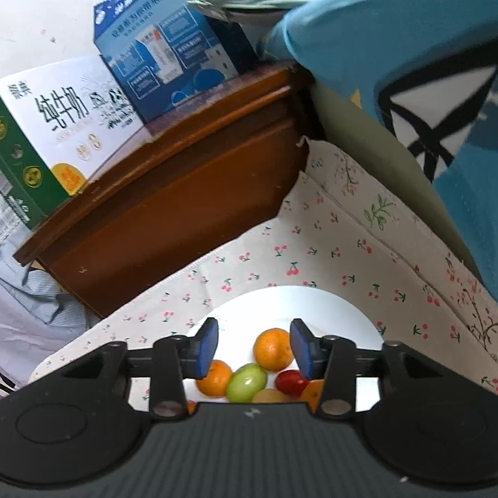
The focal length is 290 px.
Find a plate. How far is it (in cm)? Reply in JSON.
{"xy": [332, 303], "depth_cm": 22.6}
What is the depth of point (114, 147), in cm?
41.7
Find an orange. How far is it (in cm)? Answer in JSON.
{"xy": [273, 349], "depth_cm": 20.5}
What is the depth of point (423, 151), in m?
0.119
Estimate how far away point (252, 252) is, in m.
0.335
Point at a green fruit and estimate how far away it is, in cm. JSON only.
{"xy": [247, 382], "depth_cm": 19.8}
